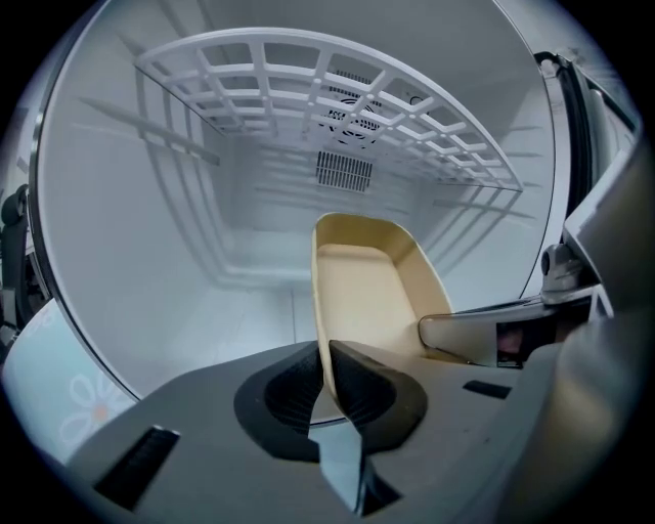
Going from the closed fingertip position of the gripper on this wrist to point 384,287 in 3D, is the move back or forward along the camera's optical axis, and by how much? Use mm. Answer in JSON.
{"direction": "forward", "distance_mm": 41}

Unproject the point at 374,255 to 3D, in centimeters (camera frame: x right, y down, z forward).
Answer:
(5.0, -0.7, 16.6)

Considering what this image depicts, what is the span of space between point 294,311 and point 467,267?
25.8 cm

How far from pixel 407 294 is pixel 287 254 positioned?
0.595ft

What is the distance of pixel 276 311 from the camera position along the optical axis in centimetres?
19.2

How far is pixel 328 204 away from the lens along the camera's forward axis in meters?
0.23

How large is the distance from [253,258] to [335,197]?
0.524ft

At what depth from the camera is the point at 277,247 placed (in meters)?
0.23

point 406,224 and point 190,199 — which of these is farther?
point 406,224

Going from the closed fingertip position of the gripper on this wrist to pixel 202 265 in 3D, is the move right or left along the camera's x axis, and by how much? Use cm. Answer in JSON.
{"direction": "left", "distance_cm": 15.5}

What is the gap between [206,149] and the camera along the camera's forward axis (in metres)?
0.12

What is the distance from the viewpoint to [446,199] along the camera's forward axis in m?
0.21

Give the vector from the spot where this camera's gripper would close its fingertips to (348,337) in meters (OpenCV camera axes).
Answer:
(0.010, 0.012, 0.016)

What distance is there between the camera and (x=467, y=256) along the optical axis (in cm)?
18.3

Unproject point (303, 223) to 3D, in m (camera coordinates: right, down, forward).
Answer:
(-0.038, -0.059, 0.230)

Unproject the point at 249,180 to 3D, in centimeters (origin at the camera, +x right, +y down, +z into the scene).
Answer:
(-11.0, -11.4, 18.8)

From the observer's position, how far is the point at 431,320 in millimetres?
129

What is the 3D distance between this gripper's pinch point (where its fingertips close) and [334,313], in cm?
2.3

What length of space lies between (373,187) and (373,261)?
0.461ft

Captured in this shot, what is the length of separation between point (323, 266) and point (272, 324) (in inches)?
3.99

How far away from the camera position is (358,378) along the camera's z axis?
69 mm

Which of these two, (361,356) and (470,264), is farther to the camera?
(470,264)

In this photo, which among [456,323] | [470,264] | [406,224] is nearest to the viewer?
[456,323]

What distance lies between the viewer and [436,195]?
0.761 ft

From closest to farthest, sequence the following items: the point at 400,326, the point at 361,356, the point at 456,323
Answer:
the point at 361,356, the point at 456,323, the point at 400,326

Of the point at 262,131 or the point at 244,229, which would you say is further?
the point at 244,229

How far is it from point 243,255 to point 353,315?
0.624ft
